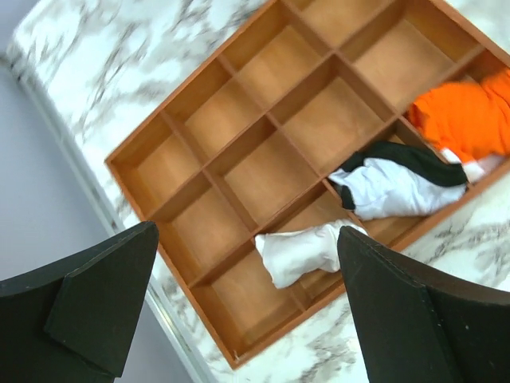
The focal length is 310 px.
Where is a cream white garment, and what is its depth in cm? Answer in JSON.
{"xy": [385, 187], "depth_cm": 26.2}
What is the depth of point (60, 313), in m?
0.08
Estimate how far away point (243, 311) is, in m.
0.33
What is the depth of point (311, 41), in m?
0.32
